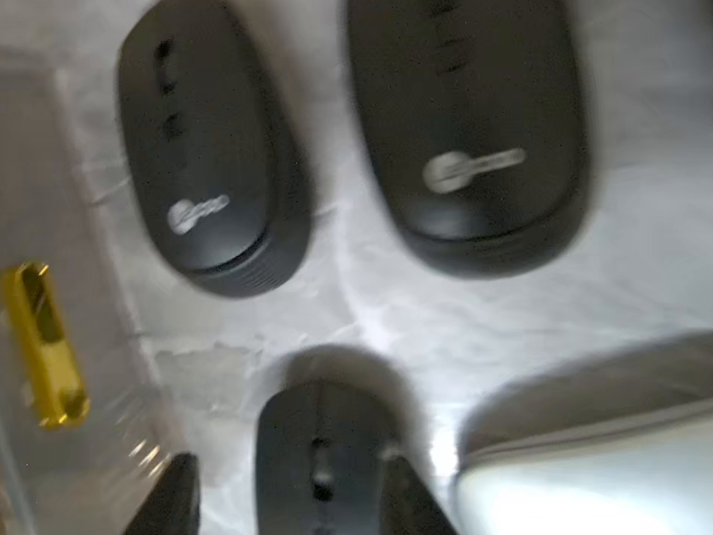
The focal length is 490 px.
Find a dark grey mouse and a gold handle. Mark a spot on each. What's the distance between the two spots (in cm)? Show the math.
Dark grey mouse: pixel (324, 443), depth ≈ 16.7 cm
Gold handle: pixel (56, 379), depth ≈ 15.9 cm
Offset across the image ≈ 9.0 cm
Depth offset = 16.7 - 15.9 = 0.8 cm
Straight-line distance = √(offset across the image² + depth offset²) = √(9.0² + 0.8²) = 9.0 cm
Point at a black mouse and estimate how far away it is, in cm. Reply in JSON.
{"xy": [466, 73], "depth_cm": 12.4}
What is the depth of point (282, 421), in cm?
17.5
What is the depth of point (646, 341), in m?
0.14
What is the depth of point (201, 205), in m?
0.16
